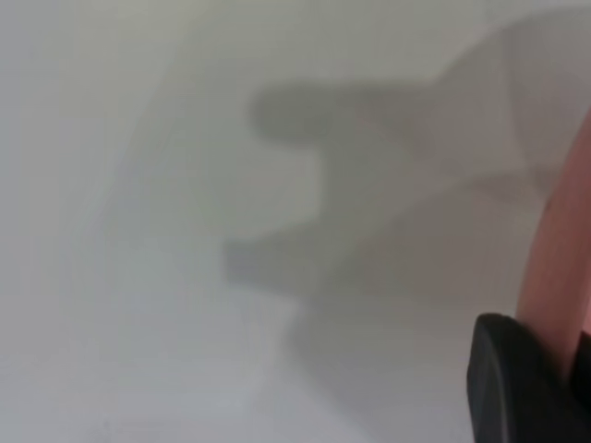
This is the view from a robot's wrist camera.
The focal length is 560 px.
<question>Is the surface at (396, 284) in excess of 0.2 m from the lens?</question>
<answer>Yes</answer>
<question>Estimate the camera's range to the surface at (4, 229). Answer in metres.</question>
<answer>0.30 m</answer>
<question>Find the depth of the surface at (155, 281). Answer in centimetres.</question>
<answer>31 cm</answer>
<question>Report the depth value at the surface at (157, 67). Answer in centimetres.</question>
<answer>28 cm</answer>
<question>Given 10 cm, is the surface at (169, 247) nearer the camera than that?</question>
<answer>No</answer>
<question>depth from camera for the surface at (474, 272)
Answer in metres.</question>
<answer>0.30 m</answer>
